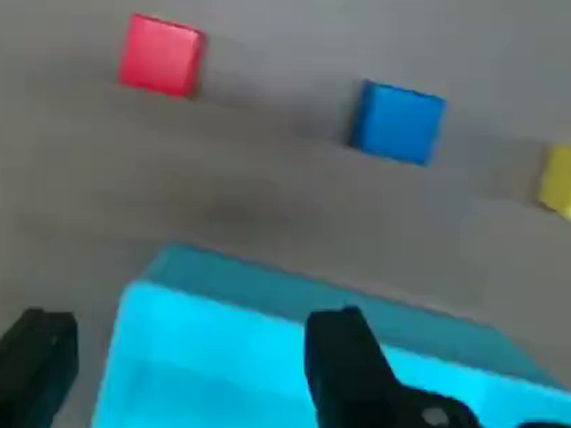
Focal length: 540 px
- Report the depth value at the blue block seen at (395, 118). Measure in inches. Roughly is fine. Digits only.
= 15
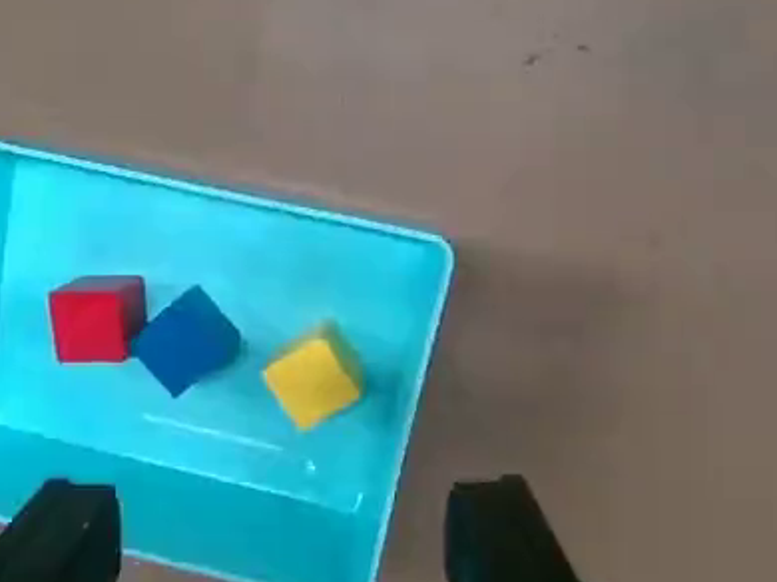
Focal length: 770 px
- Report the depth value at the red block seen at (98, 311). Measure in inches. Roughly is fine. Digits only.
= 20
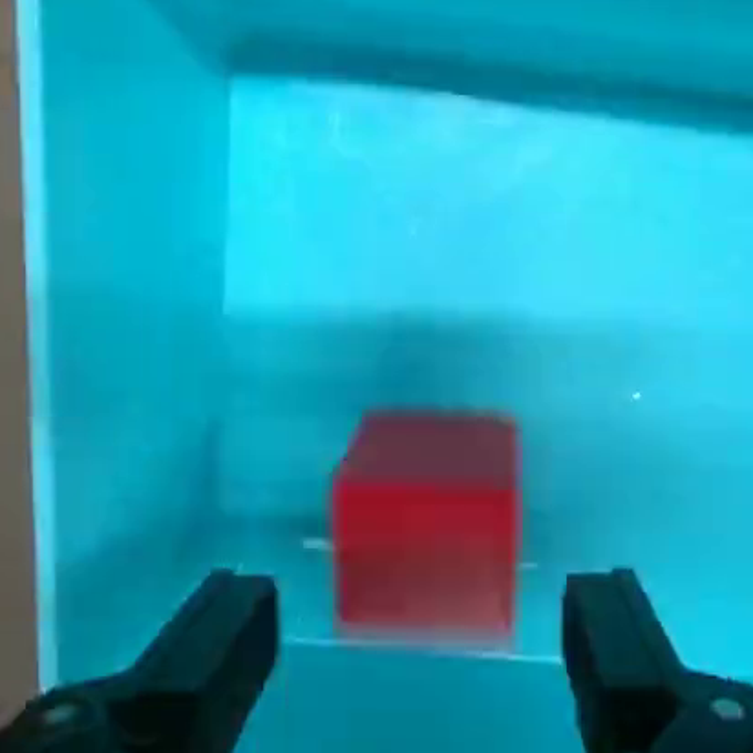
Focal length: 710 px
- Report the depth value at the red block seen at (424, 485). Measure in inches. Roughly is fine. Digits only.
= 7
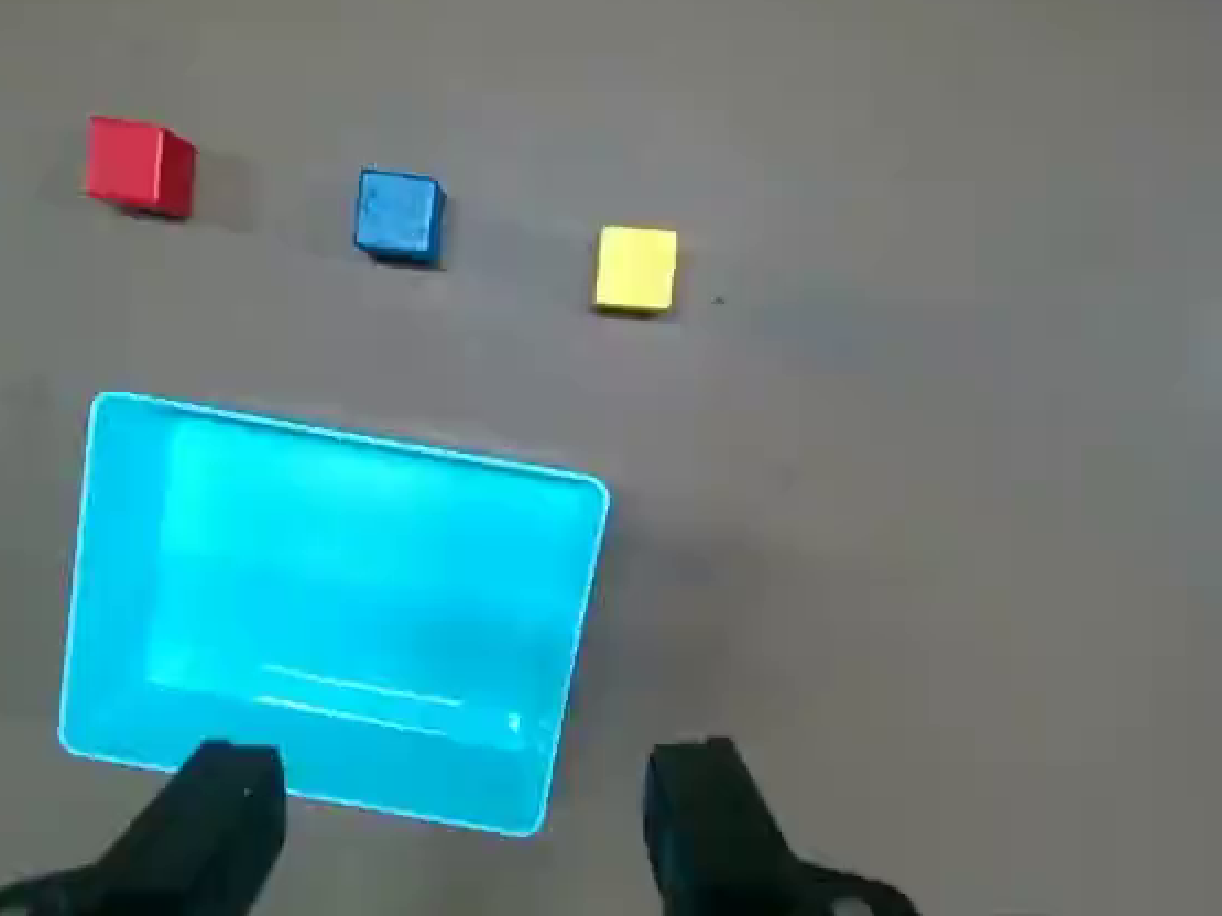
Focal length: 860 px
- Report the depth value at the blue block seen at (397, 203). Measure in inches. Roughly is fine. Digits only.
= 21
